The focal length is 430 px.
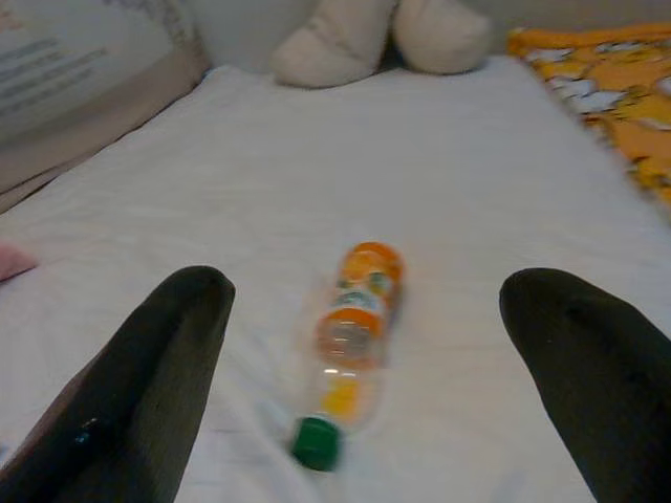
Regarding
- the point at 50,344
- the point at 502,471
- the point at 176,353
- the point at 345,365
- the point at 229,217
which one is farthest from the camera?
the point at 229,217

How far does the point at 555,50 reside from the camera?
2.950 feet

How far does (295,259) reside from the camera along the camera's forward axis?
443mm

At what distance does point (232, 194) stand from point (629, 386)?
0.555 metres

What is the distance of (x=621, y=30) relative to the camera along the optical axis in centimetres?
92.2

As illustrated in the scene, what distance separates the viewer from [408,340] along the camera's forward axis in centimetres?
34.0

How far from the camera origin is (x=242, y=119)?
2.688ft

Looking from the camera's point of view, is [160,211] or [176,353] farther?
[160,211]

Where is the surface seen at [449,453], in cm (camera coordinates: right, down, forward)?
(7.1, 12.7, 26.6)

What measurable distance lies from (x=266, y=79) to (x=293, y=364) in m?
0.874

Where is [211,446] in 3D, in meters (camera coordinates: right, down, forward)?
(-0.081, 0.130, 0.282)

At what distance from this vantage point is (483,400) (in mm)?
292

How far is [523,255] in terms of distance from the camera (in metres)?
0.412

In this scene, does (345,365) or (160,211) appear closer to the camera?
(345,365)

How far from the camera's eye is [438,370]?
1.032ft

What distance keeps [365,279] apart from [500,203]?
23.3 centimetres

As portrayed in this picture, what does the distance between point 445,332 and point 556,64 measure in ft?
2.429
